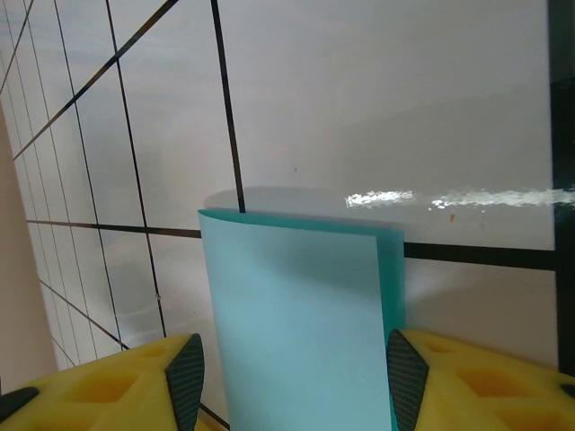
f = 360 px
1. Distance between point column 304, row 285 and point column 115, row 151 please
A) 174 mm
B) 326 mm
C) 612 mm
A)
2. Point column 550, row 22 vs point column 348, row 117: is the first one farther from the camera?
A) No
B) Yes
A)
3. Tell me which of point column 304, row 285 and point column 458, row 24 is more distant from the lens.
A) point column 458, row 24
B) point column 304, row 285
B)
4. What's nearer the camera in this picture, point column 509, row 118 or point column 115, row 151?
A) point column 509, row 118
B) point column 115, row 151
A)
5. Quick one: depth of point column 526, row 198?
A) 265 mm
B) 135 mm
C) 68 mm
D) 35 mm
C)
